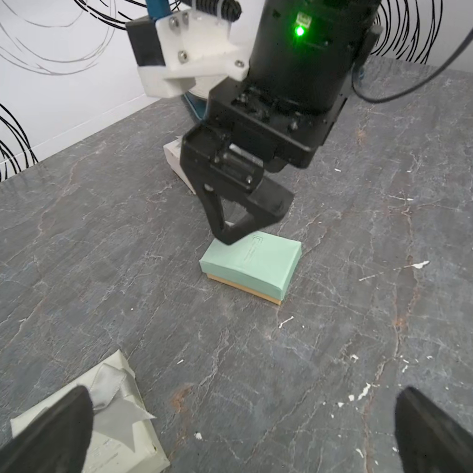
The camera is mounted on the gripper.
**Tell me whether the jaws would still fall short of the grey ribbon at (x=111, y=426) once pushed 10 cm along their axis.
(A) Yes (B) No**
B

**To have my jaws aim straight at the grey ribbon at (x=111, y=426), which way in my camera view: up or down?
(A) up (B) down**
B

**Is the target, the grey ribbon at (x=111, y=426), left or right of where the fingers are?
(A) right (B) left**
B

